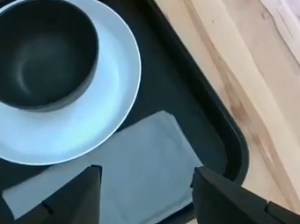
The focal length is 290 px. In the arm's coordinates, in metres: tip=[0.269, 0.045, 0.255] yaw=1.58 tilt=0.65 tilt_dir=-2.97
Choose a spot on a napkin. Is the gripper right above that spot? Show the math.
Napkin: at (110, 174)
Where the gripper would land: (159, 206)
Gap right in the picture ≈ -0.062 m
Gap up in the picture ≈ 0.040 m
Picture right, in the arm's axes = (cos(yaw), sin(yaw)) = (cos(1.58), sin(1.58)) = (-0.009, 1.000)
Picture up, in the arm's axes = (-sin(yaw), cos(yaw)) = (-1.000, -0.009)
Move = gap right * picture right + gap up * picture up = -0.062 * (-0.009, 1.000) + 0.040 * (-1.000, -0.009) = (-0.039, -0.062) m
Target = tip + move = (0.269, 0.045) + (-0.039, -0.062) = (0.230, -0.017) m
Length of the move = sqrt((-0.039)^2 + (-0.062)^2) = 0.073 m
Lined up (within 0.02 m)? 0.073 >= 0.02, so no
